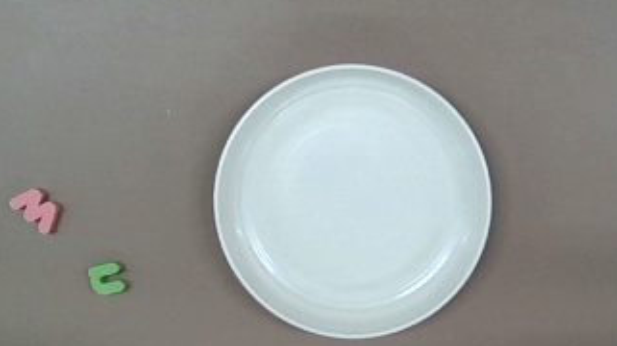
The image puts the beige plate at <354, 202> at a depth of 0.55 metres.
The width of the beige plate at <354, 202> is 0.20 metres.
